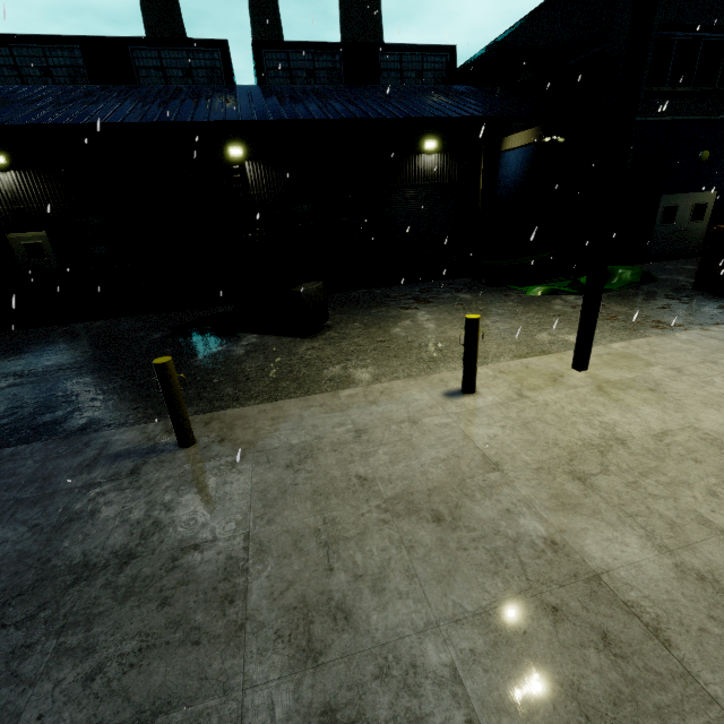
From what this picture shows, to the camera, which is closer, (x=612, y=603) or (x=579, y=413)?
(x=612, y=603)

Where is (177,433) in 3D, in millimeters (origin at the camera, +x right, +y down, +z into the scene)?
(-2335, 907, 4570)

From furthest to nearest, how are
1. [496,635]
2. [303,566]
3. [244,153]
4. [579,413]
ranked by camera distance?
[244,153] > [579,413] > [303,566] > [496,635]

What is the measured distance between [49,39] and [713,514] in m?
26.2

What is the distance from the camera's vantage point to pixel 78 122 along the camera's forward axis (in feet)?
33.9

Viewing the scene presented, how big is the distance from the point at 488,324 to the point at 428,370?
125 inches

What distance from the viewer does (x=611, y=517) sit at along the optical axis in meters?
3.22

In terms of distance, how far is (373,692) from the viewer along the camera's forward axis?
2.17 meters

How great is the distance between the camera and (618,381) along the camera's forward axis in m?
5.52

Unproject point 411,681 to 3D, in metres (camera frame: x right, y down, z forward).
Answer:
(0.30, 1.95, 2.21)

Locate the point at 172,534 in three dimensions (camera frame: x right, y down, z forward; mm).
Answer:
(-1765, 1607, 3371)

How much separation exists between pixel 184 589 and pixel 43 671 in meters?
0.88

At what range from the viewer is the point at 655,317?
8.64m

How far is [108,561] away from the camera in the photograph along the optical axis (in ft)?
10.3

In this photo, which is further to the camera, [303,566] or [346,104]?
[346,104]

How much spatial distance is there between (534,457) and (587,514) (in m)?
0.83

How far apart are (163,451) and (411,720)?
3895mm

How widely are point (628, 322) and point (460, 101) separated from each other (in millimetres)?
11854

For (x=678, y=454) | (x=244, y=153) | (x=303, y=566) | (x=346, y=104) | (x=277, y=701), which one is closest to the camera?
(x=277, y=701)

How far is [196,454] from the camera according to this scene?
4512mm

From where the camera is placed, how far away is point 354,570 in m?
2.91

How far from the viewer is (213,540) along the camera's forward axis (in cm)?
328

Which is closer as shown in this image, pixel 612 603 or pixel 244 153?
pixel 612 603
